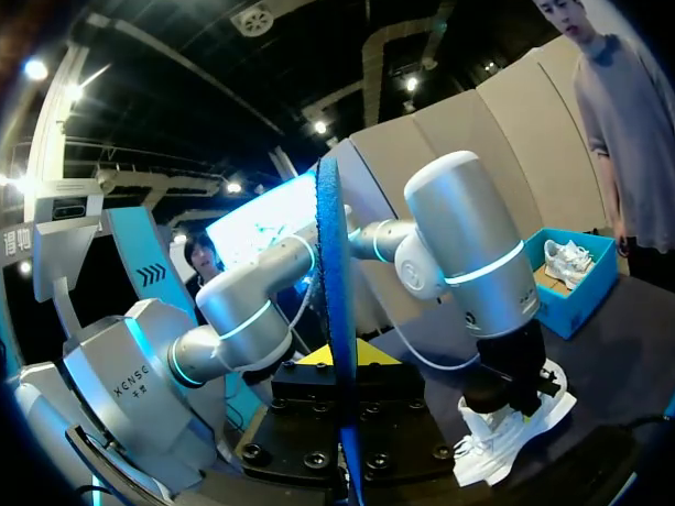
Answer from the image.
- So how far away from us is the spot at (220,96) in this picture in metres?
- ~3.07m
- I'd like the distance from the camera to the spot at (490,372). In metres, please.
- ~0.20m
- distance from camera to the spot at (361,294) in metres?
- ~2.30m
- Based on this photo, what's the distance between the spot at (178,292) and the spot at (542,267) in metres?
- ~2.97m
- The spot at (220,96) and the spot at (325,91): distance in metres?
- ~2.24m
